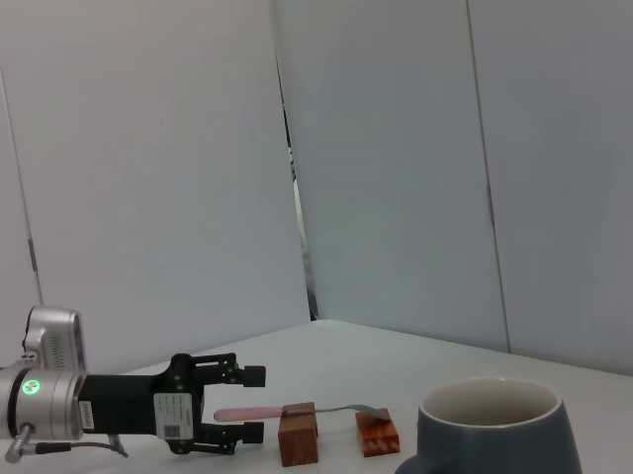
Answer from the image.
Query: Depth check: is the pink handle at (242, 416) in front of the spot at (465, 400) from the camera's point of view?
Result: No.
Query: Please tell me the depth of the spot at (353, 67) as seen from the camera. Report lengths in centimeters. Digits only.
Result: 86.7
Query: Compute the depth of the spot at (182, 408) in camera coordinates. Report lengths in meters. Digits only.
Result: 0.477
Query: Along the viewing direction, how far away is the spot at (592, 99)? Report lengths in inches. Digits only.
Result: 22.7
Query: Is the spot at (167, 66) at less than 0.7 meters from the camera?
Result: No.
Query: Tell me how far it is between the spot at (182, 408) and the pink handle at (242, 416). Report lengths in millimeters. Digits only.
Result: 88
